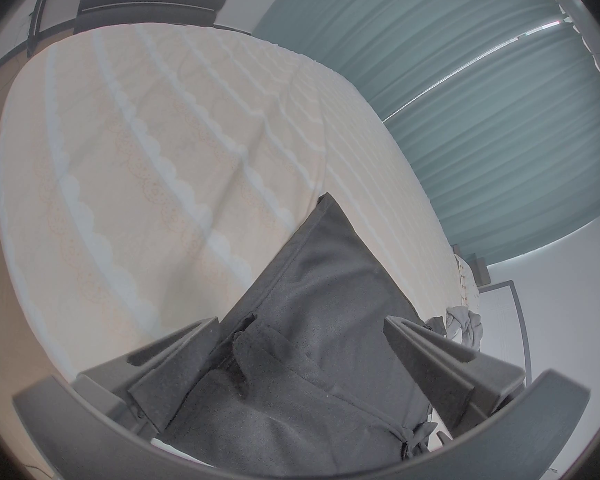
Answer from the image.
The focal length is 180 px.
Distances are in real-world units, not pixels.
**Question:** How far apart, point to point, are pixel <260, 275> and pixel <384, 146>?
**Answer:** 762 mm

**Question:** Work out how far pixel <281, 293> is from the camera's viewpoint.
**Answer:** 158 mm

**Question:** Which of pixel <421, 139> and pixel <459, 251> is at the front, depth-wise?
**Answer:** pixel <421, 139>

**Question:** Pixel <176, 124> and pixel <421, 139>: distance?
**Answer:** 1578 mm

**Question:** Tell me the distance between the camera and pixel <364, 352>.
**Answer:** 199 mm

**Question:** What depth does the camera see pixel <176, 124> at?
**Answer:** 142 mm

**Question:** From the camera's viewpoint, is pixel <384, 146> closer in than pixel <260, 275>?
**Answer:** nope

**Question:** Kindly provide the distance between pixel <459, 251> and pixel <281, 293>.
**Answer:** 1986 mm

